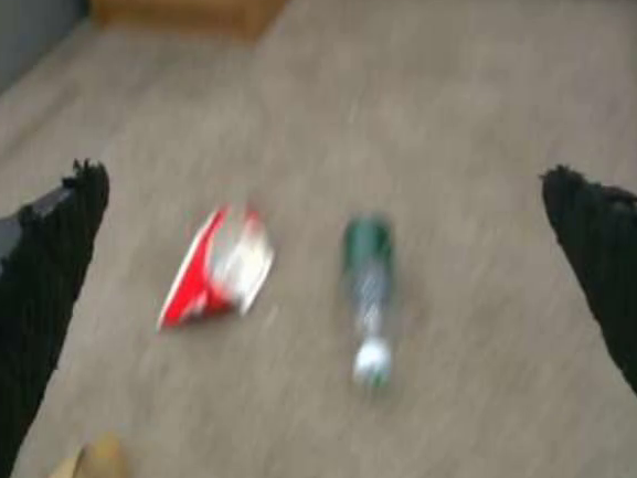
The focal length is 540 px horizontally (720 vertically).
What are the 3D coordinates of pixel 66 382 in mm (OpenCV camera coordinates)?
(-278, 118, 583)

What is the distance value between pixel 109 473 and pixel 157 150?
1.517ft

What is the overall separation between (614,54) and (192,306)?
0.803 meters

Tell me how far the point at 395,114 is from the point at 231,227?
338 mm

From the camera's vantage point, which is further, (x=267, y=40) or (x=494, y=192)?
(x=267, y=40)

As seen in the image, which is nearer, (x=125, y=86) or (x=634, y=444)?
(x=634, y=444)

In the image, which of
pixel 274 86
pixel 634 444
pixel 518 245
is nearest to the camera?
pixel 634 444

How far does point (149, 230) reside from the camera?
730 mm

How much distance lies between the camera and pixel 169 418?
0.550 m

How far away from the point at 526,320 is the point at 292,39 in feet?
2.149

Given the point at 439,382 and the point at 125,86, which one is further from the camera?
the point at 125,86

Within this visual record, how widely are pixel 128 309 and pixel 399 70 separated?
22.67 inches

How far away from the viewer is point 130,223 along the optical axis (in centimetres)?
74.2

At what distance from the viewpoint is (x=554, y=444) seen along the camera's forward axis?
0.521 meters

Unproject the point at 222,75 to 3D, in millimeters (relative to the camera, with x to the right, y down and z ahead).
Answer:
(-182, -231, 991)

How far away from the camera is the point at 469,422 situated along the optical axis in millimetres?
537

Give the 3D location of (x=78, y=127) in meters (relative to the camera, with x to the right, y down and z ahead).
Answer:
(-0.422, -0.147, 0.911)

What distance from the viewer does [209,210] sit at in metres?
0.750

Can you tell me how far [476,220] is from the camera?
0.712 m

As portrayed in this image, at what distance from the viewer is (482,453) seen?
0.518 meters

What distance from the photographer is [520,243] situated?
683 mm

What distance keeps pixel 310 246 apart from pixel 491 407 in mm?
261

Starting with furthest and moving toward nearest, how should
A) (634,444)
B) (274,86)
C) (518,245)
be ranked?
(274,86)
(518,245)
(634,444)
